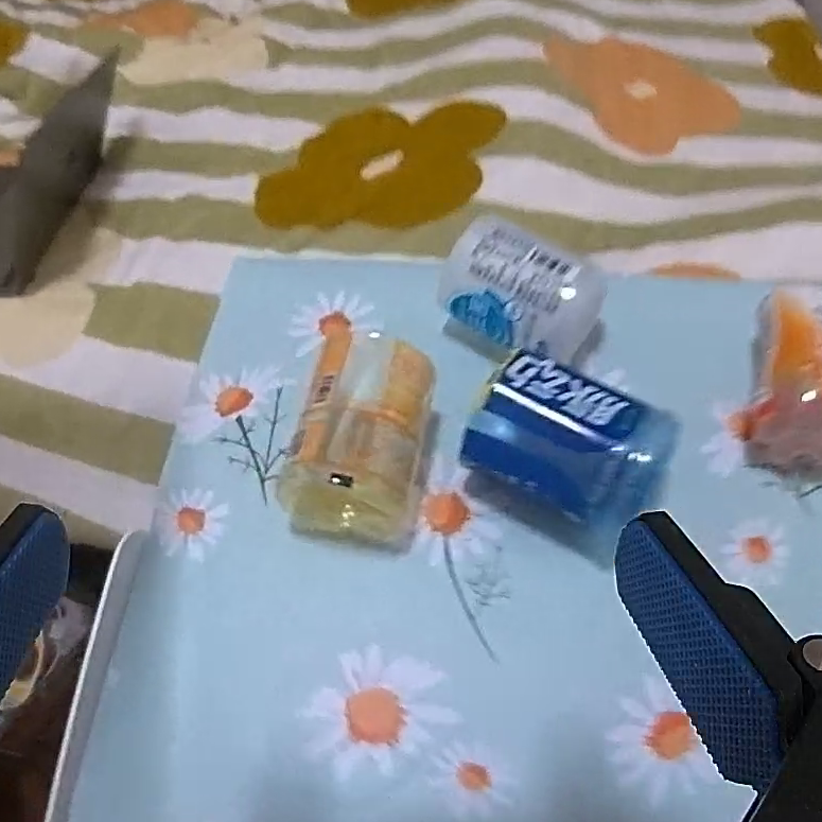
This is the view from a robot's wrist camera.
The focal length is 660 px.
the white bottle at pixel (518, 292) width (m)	0.084
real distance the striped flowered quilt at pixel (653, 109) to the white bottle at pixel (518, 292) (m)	0.647
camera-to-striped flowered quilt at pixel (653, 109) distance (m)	0.795
